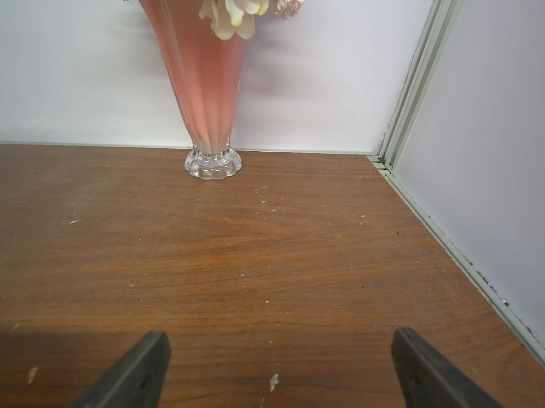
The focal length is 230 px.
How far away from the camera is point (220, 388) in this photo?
163 mm

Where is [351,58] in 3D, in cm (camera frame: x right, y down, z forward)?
(14.3, -24.5, 41.7)

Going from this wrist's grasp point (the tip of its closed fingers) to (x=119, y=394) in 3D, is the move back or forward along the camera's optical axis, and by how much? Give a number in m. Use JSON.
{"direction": "back", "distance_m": 0.030}

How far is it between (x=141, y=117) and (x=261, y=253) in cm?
36.1

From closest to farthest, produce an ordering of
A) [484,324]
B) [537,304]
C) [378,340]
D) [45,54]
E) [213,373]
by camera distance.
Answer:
[213,373]
[378,340]
[484,324]
[537,304]
[45,54]

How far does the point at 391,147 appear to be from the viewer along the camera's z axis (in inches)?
19.50

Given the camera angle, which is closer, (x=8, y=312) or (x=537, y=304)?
(x=8, y=312)

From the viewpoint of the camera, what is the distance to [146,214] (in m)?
0.298

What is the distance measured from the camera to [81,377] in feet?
0.524

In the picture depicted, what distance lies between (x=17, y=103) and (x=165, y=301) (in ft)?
1.572

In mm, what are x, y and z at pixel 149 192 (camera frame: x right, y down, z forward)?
(-181, -15, 334)

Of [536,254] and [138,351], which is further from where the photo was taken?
[536,254]

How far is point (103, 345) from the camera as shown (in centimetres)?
17.6

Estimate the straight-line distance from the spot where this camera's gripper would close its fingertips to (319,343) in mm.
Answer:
122

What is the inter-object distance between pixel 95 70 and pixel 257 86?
0.913 ft

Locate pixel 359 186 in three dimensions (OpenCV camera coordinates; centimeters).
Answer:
(15.3, -2.9, 40.7)

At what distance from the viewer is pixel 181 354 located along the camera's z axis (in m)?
0.177

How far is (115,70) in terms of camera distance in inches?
15.32

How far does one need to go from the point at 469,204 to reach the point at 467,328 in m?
0.192

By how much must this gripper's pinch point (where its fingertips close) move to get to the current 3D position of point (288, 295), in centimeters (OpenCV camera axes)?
(1.7, 3.4, 13.2)

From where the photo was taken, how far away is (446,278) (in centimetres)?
26.5

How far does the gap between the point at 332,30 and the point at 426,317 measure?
1.362ft

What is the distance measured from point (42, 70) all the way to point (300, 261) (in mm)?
515

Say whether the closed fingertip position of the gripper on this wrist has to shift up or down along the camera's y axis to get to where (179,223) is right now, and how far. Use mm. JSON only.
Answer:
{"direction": "up", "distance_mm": 27}

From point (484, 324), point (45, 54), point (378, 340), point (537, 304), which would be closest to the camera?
point (378, 340)

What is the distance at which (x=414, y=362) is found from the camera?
0.080m

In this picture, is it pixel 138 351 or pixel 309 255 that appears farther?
pixel 309 255
